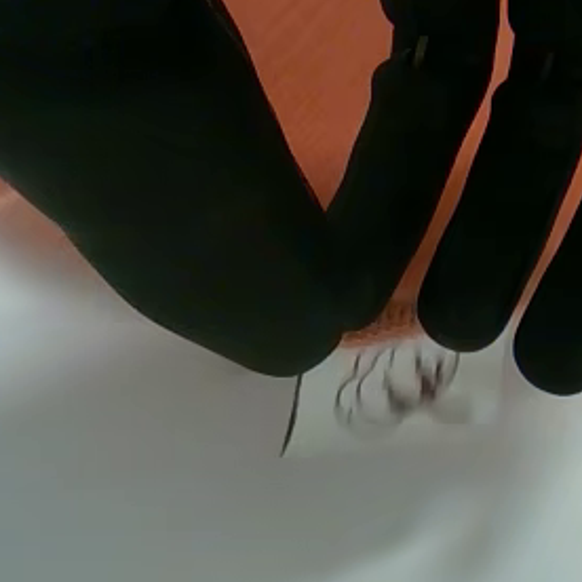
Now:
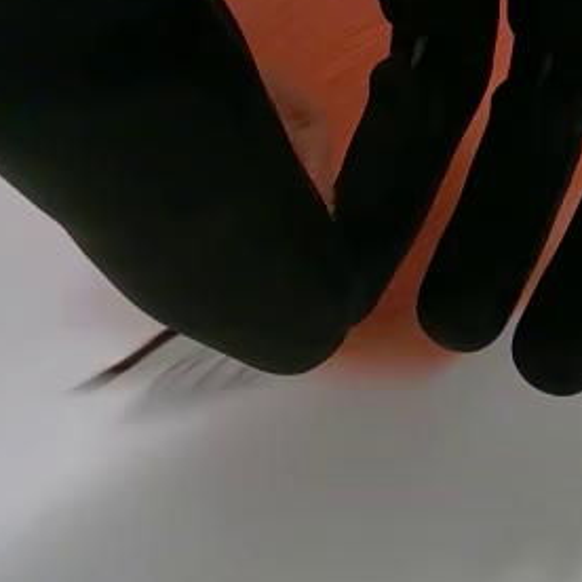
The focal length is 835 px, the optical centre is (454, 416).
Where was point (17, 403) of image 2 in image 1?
out of view
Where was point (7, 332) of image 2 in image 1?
out of view
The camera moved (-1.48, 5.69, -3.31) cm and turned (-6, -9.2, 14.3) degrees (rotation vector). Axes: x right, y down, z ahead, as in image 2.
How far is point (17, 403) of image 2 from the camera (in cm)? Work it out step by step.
Match in image 1: out of view, so can't triangulate
Depth by eye ≈ 20.9 cm
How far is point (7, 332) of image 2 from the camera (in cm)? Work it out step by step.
Match in image 1: out of view, so can't triangulate
Depth by eye ≈ 21.7 cm
